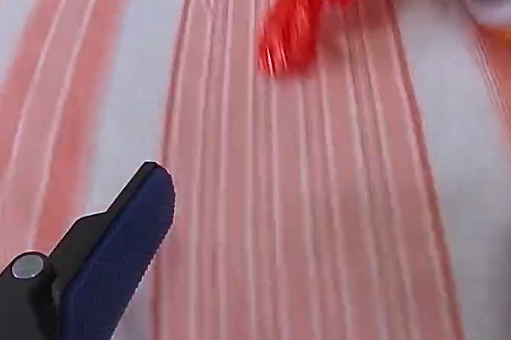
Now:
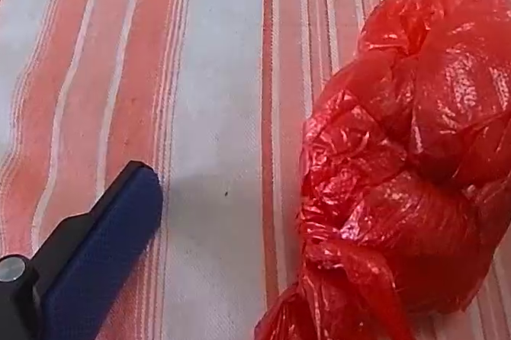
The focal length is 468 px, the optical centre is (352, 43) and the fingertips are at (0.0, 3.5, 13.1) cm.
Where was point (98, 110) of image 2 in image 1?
[30, 209]
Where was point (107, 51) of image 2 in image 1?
[39, 155]
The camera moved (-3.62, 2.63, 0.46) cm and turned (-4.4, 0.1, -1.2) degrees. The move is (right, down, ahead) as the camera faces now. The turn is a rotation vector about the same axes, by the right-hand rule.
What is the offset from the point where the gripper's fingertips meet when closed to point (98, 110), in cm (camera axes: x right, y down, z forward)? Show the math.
In image 1: (30, 209)
Lens distortion: too large to triangulate
Depth by eye ≈ 12.2 cm
Right of the camera ≈ -7.5 cm
Down from the camera ≈ 2.0 cm
From the fingertips = (right, down, depth) − fingertips = (-7.5, 2.0, 12.2) − (0.0, 3.5, 13.1) = (-7.5, -1.5, -0.9) cm
Between the fingers? no
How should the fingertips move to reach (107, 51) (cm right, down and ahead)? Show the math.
In image 1: (39, 155)
Lens distortion: too large to triangulate
Depth by eye ≈ 13.4 cm
Right of the camera ≈ -7.8 cm
Down from the camera ≈ 0.2 cm
From the fingertips = (right, down, depth) − fingertips = (-7.8, 0.2, 13.4) − (0.0, 3.5, 13.1) = (-7.8, -3.3, 0.3) cm
Between the fingers? no
